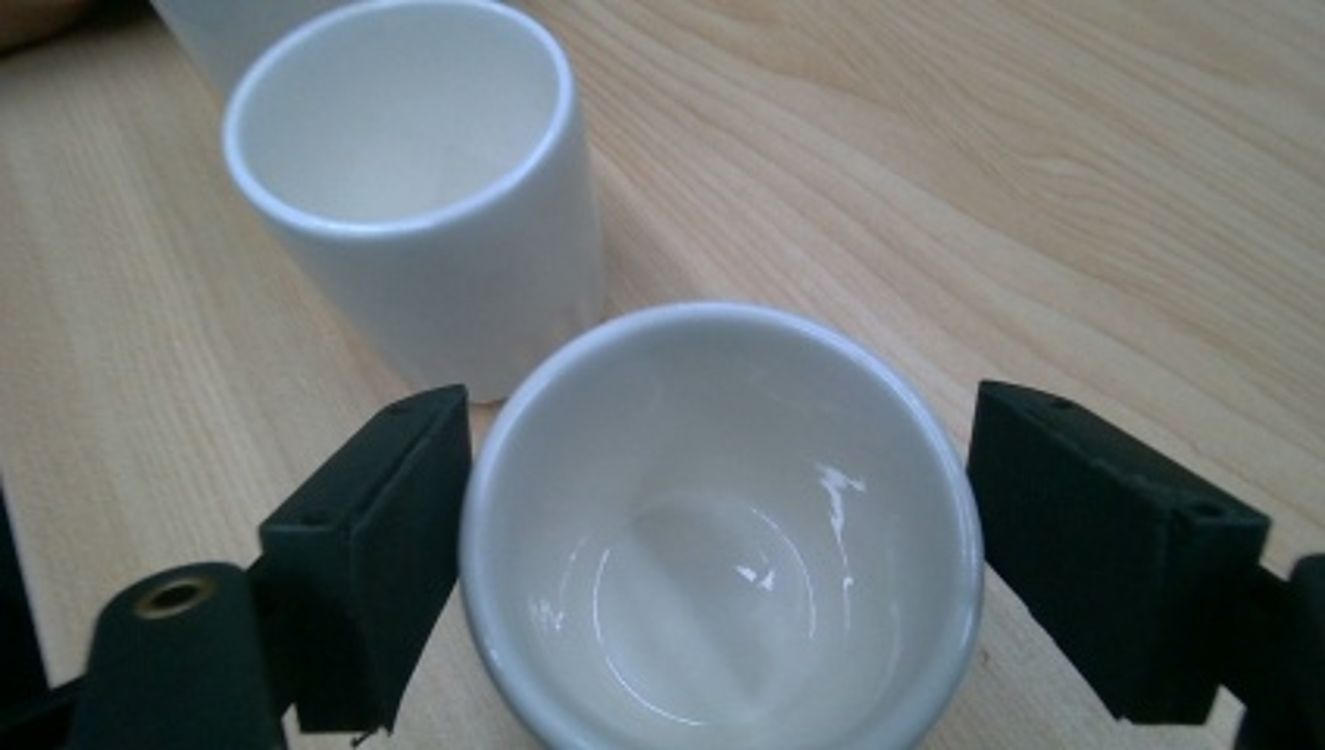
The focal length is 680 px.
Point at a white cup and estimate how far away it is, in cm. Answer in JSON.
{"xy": [407, 148], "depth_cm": 15.2}
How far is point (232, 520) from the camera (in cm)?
15.4
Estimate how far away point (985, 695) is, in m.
0.134
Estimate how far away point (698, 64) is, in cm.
22.3
